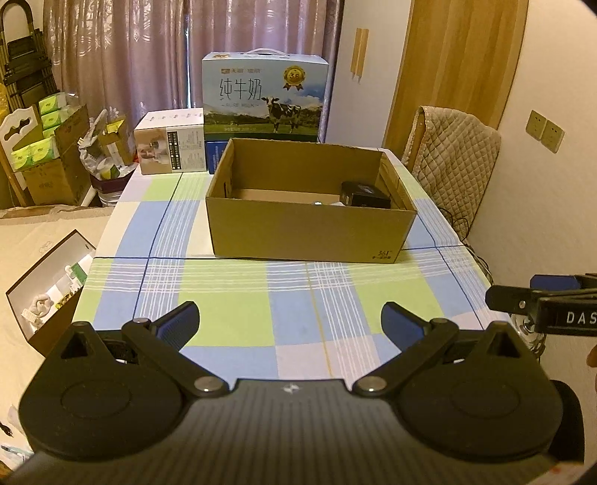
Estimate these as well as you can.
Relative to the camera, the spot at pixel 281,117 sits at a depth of 0.60 m.
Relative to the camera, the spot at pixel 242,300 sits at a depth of 0.43 m.
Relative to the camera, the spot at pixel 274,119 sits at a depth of 0.60 m.
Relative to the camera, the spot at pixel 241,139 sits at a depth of 0.55 m.
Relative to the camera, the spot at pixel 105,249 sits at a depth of 0.46 m.
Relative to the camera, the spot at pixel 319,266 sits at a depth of 0.49 m.
